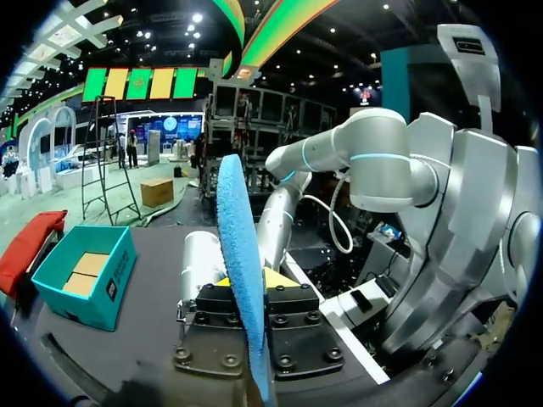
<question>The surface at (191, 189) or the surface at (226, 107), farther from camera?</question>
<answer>When the surface at (191, 189) and the surface at (226, 107) are compared by camera distance, the farther is the surface at (191, 189).</answer>
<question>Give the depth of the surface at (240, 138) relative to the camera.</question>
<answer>Measured from the camera, the surface at (240, 138) is 2.11 metres away.</answer>
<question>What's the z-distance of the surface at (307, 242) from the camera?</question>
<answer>Looking through the camera, the surface at (307, 242) is about 2.25 metres away.</answer>
